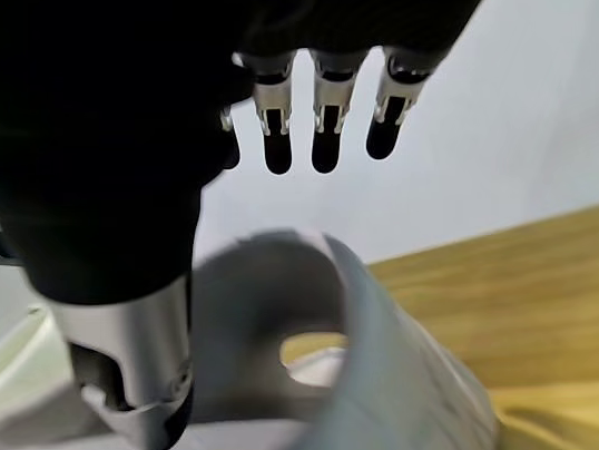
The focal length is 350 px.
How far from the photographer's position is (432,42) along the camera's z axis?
8.0 centimetres

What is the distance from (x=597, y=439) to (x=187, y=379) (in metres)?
0.173

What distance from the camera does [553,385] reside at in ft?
0.584

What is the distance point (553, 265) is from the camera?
0.195 m

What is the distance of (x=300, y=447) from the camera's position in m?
0.060

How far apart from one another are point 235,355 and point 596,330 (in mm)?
176

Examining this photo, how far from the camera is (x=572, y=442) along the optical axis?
0.156 m

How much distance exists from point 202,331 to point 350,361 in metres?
0.128

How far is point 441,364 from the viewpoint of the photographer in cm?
9.5

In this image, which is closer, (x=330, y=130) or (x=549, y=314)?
(x=330, y=130)

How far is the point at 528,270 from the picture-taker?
0.200m

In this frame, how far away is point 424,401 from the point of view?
0.081m

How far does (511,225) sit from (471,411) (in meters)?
0.184

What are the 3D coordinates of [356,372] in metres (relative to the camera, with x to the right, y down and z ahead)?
(0.011, 0.029, 0.070)

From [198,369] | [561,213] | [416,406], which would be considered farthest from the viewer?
[561,213]

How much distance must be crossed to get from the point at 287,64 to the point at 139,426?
10.1cm

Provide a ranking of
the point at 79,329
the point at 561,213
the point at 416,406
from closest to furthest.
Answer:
1. the point at 79,329
2. the point at 416,406
3. the point at 561,213

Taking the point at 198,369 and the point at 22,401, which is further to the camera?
the point at 198,369

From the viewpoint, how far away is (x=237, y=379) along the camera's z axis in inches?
7.61

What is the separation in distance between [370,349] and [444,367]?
25mm

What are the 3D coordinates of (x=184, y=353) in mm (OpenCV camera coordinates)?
(-25, 28, 74)

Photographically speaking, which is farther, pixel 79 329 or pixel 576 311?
pixel 576 311

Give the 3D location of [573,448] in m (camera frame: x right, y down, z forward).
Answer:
(0.114, 0.093, 0.154)
